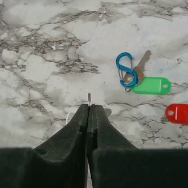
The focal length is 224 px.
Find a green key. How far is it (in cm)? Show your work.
Pixel: (152, 85)
Endpoints: (139, 84), (170, 86)
Apparent size = √((170 - 139)² + (86 - 84)²) = 31 px
Real size ≈ 3.7 cm
Distance = focal length × real size / apparent size = 224 × 3.7 / 31 = 26.7 cm
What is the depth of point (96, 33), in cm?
33.0
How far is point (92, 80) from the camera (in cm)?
30.1
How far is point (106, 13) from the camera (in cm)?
33.8
